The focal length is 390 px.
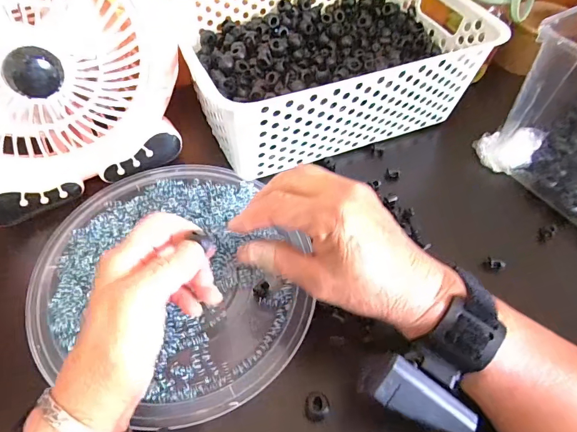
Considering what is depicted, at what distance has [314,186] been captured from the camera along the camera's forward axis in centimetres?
25.3

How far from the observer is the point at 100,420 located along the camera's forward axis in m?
0.198

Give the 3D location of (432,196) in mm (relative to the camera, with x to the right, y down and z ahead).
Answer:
(185, -26, 516)

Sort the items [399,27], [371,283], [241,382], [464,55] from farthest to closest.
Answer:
[399,27]
[464,55]
[241,382]
[371,283]

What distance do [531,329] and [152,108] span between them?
36.4 cm

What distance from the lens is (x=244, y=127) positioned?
0.332 meters

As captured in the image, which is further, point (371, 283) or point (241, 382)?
point (241, 382)

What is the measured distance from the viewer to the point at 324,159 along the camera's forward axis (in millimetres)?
428

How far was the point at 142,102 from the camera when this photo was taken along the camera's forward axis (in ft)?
1.204

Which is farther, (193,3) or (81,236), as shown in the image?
(193,3)

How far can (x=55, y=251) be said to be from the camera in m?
0.332

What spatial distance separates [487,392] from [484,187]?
0.269 metres

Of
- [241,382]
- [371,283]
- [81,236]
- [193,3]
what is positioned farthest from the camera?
[193,3]

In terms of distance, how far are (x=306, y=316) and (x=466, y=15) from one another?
1.211ft

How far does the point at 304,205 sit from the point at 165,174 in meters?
0.215

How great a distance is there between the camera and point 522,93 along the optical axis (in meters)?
0.386

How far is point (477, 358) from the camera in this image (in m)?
0.236

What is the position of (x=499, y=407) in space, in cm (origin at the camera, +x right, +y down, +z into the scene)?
(13.2, 12.0, 25.4)

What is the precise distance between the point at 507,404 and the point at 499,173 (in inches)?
10.46

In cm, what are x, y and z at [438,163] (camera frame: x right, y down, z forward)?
(18.7, -6.6, 50.0)

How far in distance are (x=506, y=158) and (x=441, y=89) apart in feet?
0.346

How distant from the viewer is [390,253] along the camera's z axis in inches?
9.56

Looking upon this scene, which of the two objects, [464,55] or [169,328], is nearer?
[169,328]
